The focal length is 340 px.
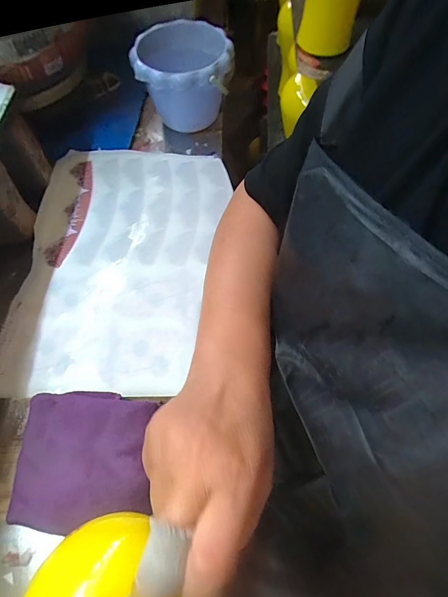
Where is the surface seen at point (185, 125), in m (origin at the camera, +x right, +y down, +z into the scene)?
(-0.064, -0.290, 0.572)

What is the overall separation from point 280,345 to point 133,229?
0.32m

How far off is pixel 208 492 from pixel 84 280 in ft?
1.22

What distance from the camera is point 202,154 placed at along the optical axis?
0.59m

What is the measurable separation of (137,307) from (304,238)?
0.27m

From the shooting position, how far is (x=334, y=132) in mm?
228

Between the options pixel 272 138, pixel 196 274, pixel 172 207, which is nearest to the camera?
pixel 196 274

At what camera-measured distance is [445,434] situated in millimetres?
189

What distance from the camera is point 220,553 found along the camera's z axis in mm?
157

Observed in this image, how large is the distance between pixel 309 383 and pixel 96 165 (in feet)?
1.69

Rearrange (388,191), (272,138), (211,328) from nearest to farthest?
(388,191), (211,328), (272,138)

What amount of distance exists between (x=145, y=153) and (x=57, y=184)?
0.16 m

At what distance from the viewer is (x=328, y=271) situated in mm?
229

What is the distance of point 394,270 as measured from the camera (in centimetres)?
19.0

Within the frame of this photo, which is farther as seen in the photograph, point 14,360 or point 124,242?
point 124,242

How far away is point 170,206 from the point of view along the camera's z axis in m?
0.53

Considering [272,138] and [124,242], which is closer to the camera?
[124,242]

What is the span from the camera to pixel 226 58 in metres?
0.52

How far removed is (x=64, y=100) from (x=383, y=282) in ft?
2.19

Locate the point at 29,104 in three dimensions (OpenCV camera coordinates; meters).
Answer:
(-0.333, -0.333, 0.585)

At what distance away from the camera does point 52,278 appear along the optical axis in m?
0.47

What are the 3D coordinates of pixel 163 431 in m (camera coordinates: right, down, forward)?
(-0.036, 0.078, 0.198)

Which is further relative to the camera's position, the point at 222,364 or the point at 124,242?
the point at 124,242
